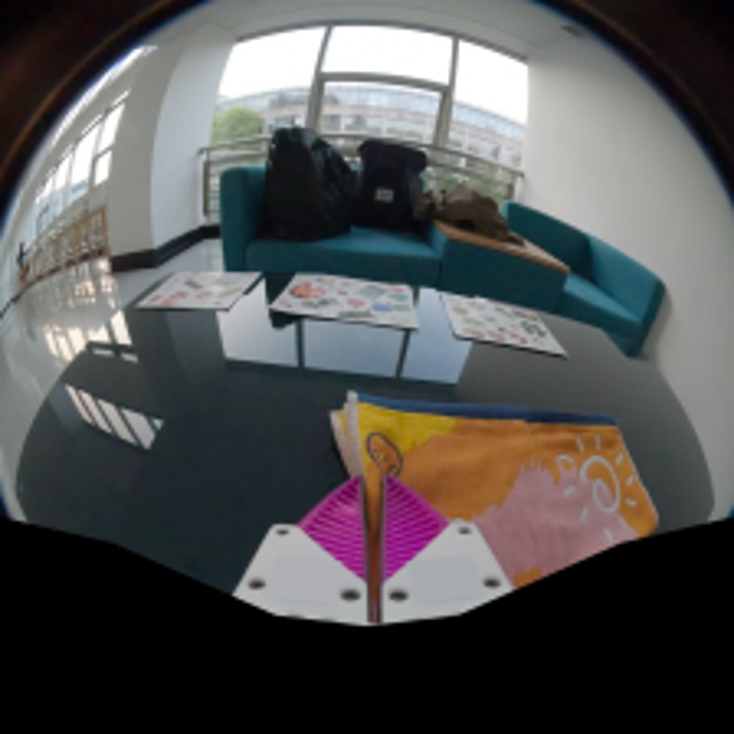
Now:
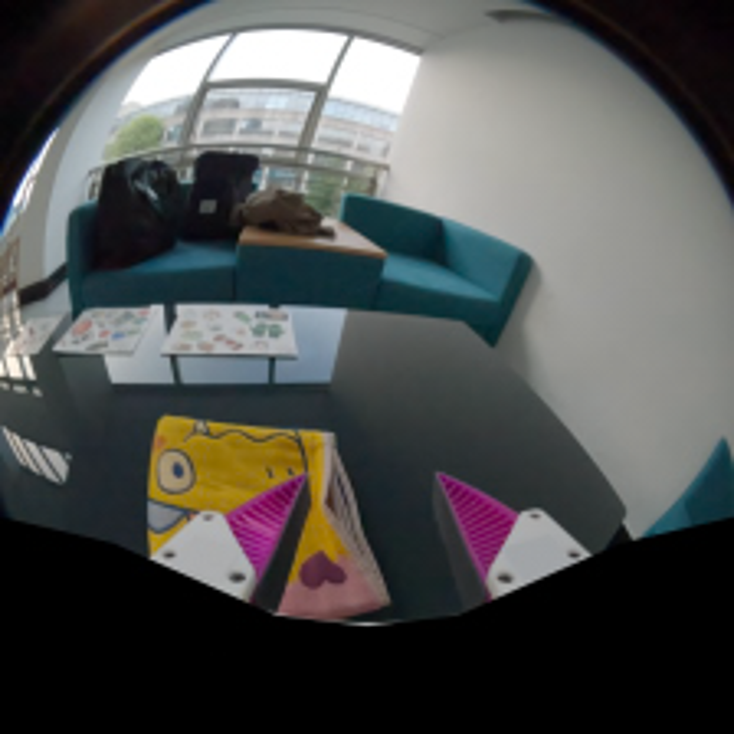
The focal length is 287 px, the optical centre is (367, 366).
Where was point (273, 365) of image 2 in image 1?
[557, 361]
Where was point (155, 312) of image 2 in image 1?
[411, 292]
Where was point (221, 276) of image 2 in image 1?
[425, 267]
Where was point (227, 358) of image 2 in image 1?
[522, 350]
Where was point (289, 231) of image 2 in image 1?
[485, 232]
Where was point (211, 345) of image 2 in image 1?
[499, 335]
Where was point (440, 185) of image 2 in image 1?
[580, 200]
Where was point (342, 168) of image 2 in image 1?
[478, 171]
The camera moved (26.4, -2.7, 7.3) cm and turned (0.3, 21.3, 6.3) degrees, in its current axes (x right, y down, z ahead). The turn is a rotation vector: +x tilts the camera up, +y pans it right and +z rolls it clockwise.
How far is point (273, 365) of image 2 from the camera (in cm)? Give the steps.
In image 1: (557, 361)
Lens distortion: too large to triangulate
Depth by eye ≈ 37.7 cm
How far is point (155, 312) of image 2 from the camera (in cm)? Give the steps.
In image 1: (411, 292)
Lens distortion: too large to triangulate
Depth by eye ≈ 40.5 cm
